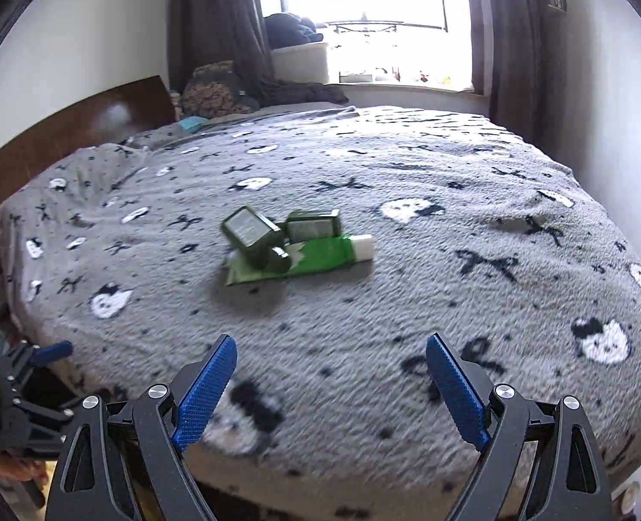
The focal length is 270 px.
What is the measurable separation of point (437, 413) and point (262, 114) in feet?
5.218

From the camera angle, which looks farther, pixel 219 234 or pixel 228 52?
pixel 228 52

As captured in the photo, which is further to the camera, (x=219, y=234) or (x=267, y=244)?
(x=219, y=234)

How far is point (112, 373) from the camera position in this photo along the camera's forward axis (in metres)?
0.204

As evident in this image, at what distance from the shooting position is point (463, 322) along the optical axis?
0.205 meters

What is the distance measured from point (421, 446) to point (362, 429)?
0.142ft

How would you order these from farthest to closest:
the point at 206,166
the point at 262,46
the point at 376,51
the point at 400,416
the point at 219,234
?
the point at 376,51, the point at 262,46, the point at 206,166, the point at 219,234, the point at 400,416

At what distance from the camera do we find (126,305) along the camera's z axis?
0.274m

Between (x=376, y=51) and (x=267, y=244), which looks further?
(x=376, y=51)

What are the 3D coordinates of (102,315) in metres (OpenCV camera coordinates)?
(-0.297, 0.072, 0.264)

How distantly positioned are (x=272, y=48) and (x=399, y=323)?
6.127ft

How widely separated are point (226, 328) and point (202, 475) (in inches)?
5.57

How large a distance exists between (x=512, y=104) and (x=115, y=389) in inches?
75.98

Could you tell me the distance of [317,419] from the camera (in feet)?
0.537

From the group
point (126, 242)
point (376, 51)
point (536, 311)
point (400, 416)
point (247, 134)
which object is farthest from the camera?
point (376, 51)

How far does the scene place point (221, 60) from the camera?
1342 millimetres

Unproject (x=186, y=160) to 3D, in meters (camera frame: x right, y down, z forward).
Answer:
(-0.453, -0.338, 0.768)

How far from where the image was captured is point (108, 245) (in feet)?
1.377

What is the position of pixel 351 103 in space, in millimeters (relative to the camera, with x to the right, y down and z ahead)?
(189, -999, 1475)

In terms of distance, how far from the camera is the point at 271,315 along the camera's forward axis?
9.61 inches

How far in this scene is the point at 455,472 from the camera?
4.58 inches

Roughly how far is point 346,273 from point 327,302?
0.145ft

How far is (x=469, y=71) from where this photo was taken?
3.891 feet
